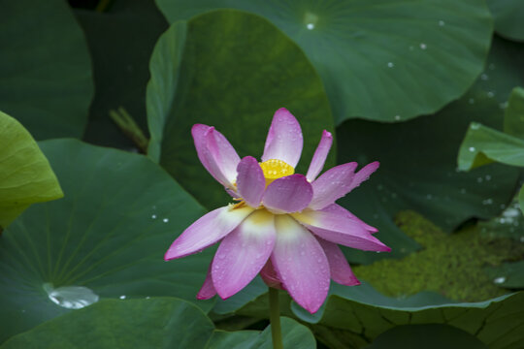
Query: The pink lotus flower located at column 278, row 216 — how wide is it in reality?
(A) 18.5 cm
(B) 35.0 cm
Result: A
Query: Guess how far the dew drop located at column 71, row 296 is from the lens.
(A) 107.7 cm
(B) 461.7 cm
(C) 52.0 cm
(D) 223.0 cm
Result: A
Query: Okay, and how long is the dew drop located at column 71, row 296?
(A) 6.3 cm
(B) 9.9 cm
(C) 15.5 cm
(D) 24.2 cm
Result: A
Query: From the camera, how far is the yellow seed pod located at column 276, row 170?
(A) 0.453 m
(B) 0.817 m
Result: B
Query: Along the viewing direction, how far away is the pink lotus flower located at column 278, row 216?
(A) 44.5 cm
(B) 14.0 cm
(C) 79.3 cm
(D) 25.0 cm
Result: C
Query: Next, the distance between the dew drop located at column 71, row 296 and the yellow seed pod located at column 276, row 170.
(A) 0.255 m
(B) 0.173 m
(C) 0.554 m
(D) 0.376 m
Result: D
